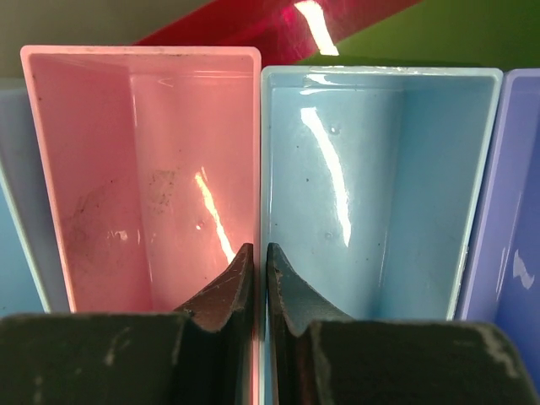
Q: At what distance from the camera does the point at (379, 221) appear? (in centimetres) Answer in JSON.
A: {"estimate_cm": 19.1}
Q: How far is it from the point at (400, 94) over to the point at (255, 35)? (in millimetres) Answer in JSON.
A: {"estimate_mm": 81}
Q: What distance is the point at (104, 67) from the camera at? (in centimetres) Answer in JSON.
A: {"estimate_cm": 13.8}
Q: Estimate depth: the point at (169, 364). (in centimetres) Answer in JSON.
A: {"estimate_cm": 3.1}
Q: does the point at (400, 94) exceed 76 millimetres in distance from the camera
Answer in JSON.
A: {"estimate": true}
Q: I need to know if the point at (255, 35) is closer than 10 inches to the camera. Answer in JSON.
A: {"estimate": true}
